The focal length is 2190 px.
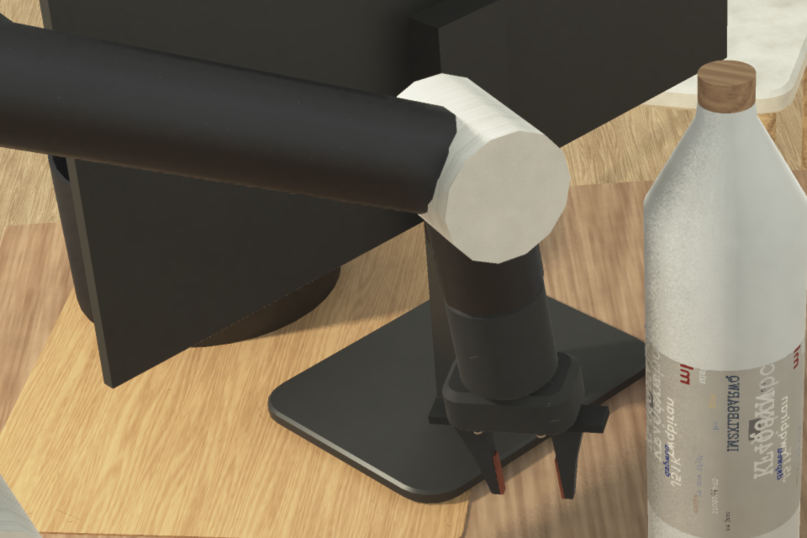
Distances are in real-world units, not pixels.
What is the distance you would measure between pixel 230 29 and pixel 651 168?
211.4 cm

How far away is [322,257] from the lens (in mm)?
1307

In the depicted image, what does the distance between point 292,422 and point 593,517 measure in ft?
0.701

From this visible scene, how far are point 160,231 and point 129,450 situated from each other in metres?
0.251

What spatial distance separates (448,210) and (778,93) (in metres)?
1.497

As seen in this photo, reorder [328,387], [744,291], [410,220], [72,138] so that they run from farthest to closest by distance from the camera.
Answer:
[328,387]
[410,220]
[744,291]
[72,138]

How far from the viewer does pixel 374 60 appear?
4.200 feet

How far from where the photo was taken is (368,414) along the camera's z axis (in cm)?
141.3

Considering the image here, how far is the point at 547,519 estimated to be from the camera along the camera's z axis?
132.4 centimetres

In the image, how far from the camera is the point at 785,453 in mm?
1216

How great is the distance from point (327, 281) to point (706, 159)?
47.5cm

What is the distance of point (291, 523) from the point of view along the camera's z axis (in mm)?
1336

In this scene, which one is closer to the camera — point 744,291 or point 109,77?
point 109,77

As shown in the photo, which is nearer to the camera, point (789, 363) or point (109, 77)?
point (109, 77)

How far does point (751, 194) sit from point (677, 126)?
225.2 centimetres

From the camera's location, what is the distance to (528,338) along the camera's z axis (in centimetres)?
108.5

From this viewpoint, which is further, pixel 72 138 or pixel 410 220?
pixel 410 220

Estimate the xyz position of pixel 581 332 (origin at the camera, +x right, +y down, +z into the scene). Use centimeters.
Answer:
(12.0, 4.3, 147.7)

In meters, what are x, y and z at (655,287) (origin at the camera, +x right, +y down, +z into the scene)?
(0.135, 0.010, 1.175)

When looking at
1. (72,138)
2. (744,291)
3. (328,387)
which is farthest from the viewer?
(328,387)

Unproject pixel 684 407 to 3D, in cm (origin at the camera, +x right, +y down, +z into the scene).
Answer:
(15.4, 7.6, 119.5)

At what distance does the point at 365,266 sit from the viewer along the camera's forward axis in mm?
1590

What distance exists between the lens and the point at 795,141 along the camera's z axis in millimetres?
3296
